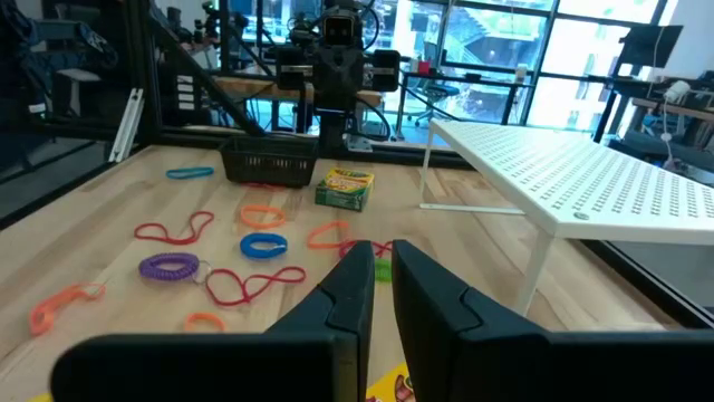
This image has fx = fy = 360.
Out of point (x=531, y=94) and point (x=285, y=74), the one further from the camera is point (x=531, y=94).
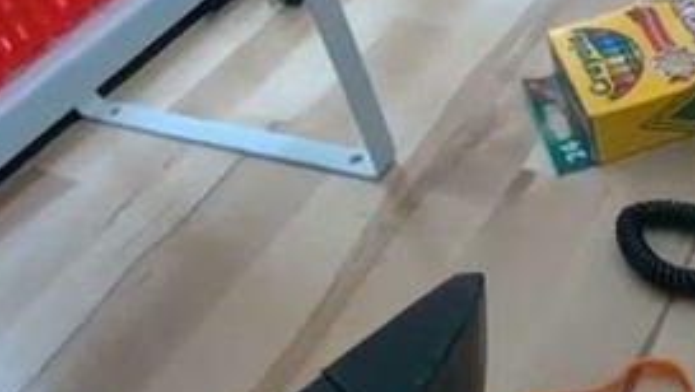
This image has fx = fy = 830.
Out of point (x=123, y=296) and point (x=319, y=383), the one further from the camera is point (x=123, y=296).
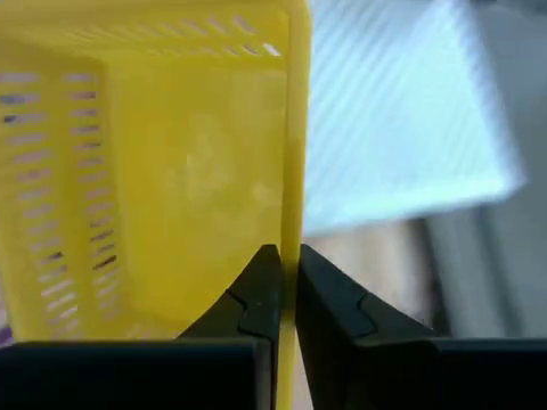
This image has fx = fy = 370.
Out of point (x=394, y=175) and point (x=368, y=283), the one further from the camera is point (x=368, y=283).
